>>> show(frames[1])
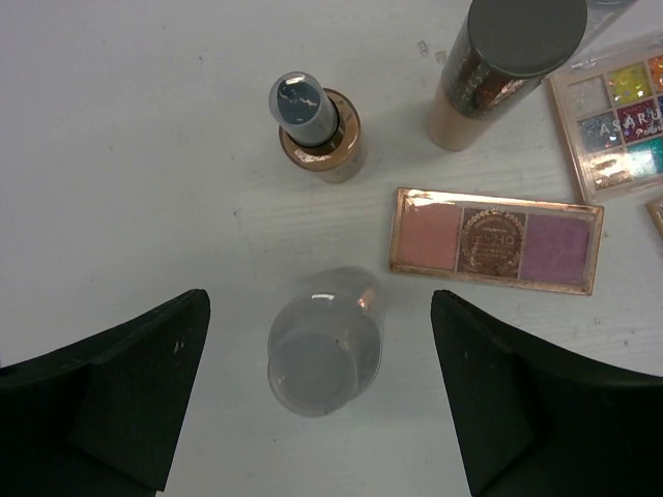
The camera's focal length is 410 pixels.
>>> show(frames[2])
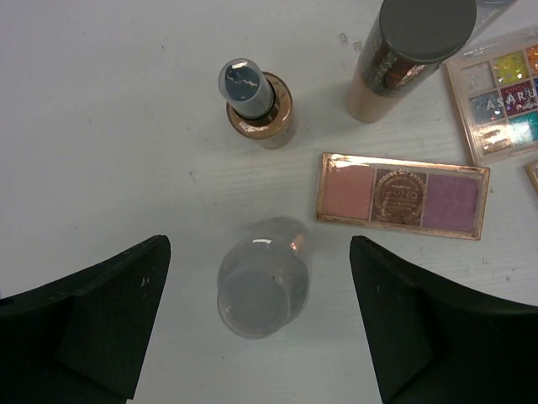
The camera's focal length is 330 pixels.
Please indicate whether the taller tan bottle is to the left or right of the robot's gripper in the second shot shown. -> right
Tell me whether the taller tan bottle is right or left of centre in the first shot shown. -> right
